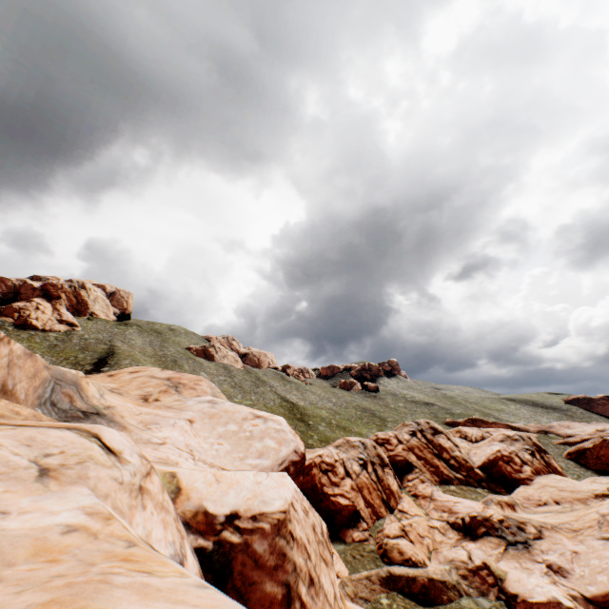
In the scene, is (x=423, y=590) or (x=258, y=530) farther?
(x=423, y=590)

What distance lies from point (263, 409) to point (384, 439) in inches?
1047

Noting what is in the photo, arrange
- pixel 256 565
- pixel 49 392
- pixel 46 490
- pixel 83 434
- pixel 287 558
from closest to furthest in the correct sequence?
pixel 46 490
pixel 83 434
pixel 256 565
pixel 287 558
pixel 49 392

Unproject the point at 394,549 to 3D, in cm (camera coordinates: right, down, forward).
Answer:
(839, 2286, 2841)

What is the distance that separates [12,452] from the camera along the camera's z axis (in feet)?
19.5

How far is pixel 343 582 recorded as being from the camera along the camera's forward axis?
24312mm

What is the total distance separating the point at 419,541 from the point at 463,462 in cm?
2034

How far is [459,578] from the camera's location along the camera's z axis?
25719 mm

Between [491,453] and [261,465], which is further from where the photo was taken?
[491,453]

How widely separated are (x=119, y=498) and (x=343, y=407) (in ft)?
246

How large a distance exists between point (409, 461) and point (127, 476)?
46550 millimetres

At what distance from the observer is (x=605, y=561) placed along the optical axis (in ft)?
78.3

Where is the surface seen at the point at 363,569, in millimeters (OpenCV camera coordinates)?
(5222, 23267, 26734)

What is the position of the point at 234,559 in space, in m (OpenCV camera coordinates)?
(-2.01, 7.34, 8.75)

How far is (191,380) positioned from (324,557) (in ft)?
53.7

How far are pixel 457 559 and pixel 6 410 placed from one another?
35248 millimetres

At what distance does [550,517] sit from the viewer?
3297 centimetres

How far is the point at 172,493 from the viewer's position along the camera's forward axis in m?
9.52

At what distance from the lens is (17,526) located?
13.5 ft

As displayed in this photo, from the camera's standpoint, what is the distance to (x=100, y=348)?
233 ft

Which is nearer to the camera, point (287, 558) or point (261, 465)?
point (287, 558)

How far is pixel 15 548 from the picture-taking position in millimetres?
3713

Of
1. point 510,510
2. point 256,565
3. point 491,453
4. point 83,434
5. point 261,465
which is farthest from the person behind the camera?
point 491,453
